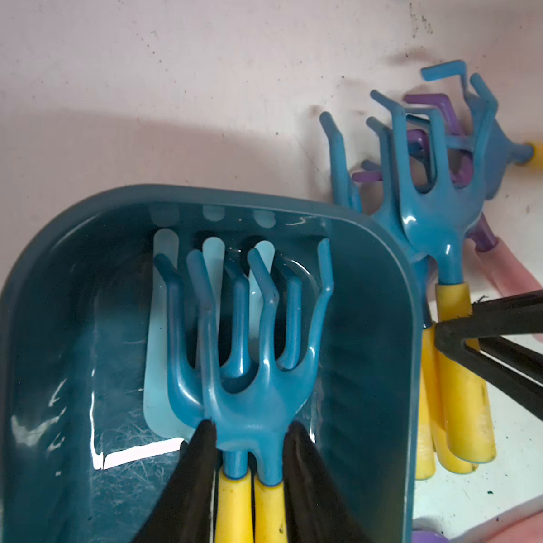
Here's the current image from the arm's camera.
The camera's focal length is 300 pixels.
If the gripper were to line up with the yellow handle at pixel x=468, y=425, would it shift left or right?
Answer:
Right, that's it.
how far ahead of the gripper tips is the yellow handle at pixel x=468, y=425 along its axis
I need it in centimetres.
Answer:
5.5cm.
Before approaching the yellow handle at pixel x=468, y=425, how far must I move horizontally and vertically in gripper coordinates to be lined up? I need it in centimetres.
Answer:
Move the gripper 12.7cm right and 6.7cm down.
